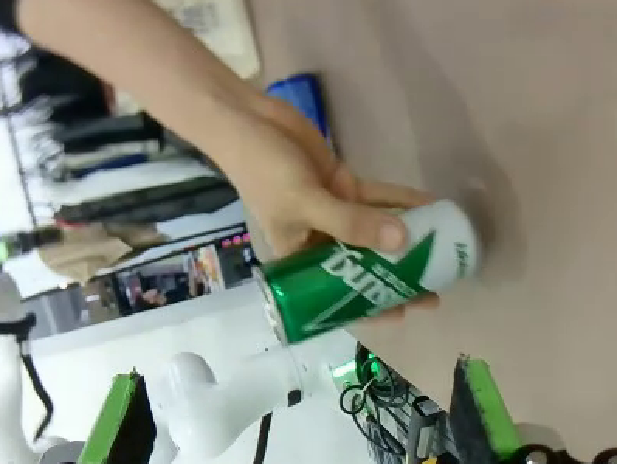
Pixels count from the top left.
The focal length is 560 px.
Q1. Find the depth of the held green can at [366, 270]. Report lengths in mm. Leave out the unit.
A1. 298

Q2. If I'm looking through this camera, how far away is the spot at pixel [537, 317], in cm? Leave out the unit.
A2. 32.4

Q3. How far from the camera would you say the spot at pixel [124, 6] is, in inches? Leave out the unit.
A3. 13.2

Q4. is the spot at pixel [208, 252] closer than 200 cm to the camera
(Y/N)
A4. N.

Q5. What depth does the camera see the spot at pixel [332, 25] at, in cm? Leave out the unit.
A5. 48.3

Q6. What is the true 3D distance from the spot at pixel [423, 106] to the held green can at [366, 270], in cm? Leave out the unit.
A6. 14.5

